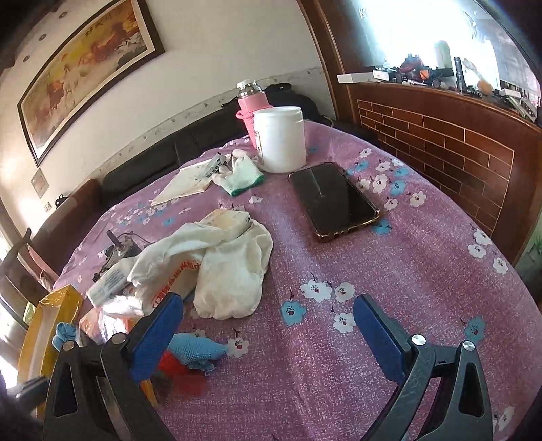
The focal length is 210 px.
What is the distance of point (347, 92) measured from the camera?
1.058 m

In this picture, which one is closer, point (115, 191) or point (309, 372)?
point (309, 372)

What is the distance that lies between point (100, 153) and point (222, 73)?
1317 millimetres

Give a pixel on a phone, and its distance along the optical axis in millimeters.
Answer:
[334, 200], 241 millimeters

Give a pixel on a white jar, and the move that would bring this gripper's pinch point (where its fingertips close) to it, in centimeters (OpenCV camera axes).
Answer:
(280, 139), offset (2.0, -18.6, 17.6)

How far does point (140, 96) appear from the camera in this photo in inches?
47.40

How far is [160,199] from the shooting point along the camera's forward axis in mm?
478

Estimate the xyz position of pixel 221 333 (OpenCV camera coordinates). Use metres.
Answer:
(-0.041, 0.087, 0.163)

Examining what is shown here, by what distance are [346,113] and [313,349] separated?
1.558 metres

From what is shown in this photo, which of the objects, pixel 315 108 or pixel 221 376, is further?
pixel 315 108

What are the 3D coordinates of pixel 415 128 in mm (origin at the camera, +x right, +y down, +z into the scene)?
(610, -436, 619)

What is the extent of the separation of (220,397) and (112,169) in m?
2.093

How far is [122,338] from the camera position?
66mm

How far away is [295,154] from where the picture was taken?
12.88 inches

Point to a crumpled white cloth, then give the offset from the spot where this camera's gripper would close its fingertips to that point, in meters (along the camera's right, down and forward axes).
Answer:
(227, 267), offset (-0.038, -0.005, 0.057)

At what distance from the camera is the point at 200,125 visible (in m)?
1.338

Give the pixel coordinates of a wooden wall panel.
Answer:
(440, 142)

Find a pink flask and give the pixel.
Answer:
[252,108]

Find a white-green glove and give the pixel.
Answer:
(238, 174)

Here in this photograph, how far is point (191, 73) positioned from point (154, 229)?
5.142 ft

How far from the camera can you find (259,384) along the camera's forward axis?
0.121 metres

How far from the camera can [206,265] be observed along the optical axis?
7.85 inches

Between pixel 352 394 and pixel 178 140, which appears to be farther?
pixel 178 140
